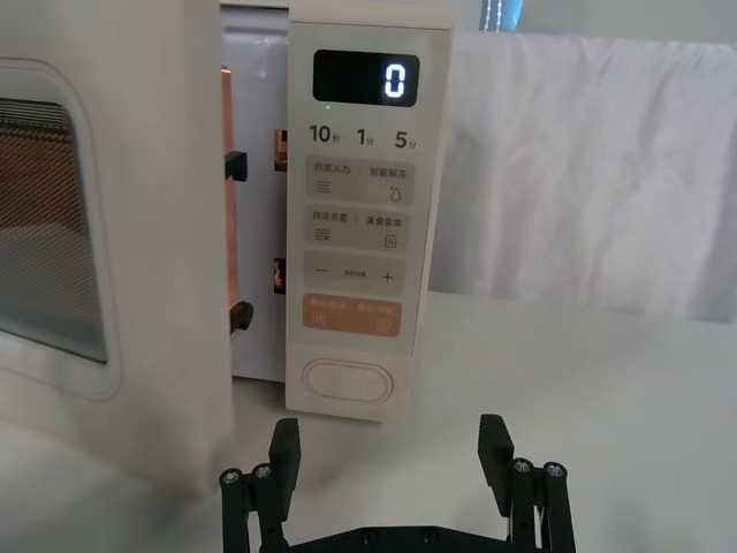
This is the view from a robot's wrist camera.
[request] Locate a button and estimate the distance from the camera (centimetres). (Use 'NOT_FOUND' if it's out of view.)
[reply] (347, 381), 28.6 centimetres
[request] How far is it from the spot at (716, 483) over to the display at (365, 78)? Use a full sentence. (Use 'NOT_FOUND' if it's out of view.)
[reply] The display at (365, 78) lies at a distance from the spot at (716, 483) of about 32.7 centimetres.
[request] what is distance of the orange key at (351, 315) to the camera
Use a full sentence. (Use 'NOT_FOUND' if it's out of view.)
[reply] Relative to the camera, the orange key at (351, 315) sits at a depth of 26.9 centimetres.
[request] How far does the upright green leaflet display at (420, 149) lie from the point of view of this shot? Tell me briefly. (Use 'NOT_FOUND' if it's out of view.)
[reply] NOT_FOUND
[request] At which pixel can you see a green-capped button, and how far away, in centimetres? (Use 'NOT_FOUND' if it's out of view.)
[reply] NOT_FOUND
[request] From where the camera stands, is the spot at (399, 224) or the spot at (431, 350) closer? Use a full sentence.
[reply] The spot at (399, 224) and the spot at (431, 350) differ in depth, and the closer of them is the spot at (399, 224).
